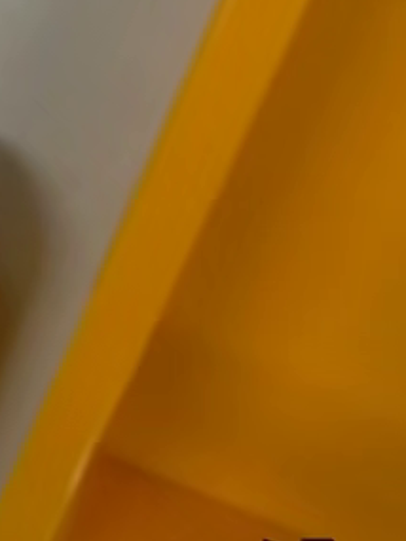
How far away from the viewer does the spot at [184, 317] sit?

24.3 cm

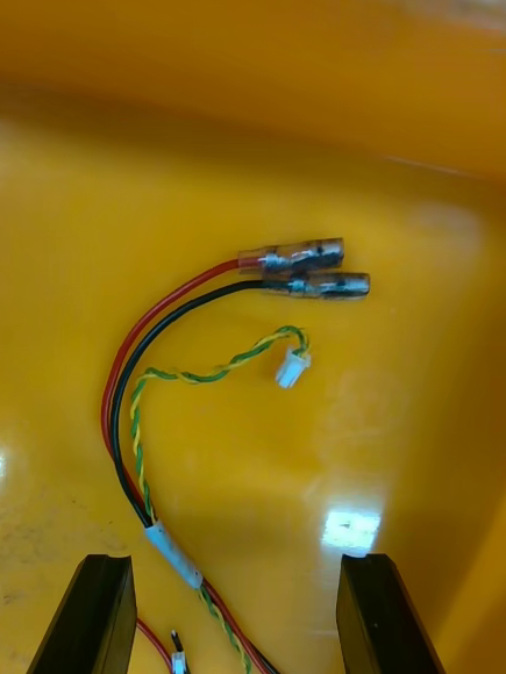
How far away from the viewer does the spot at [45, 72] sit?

8.3 cm

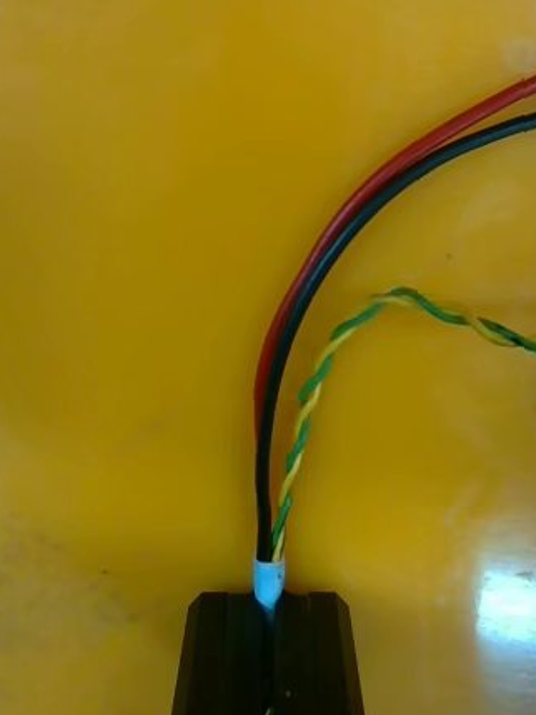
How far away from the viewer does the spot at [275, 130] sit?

7.9 cm

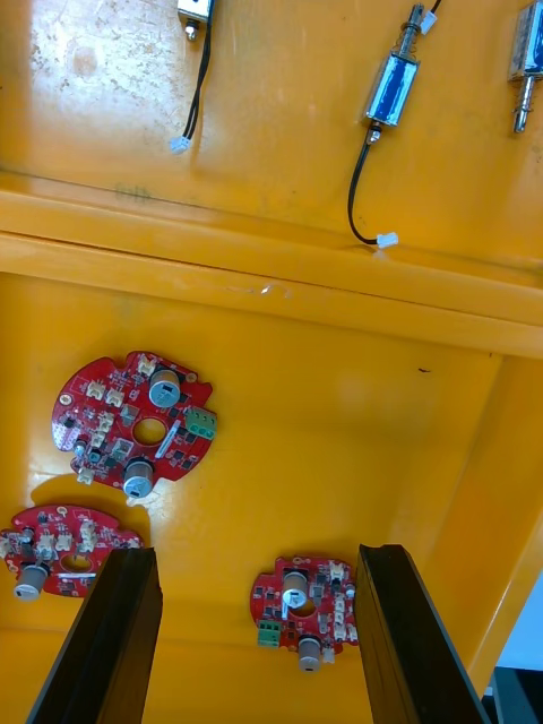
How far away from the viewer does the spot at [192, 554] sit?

30.3 cm

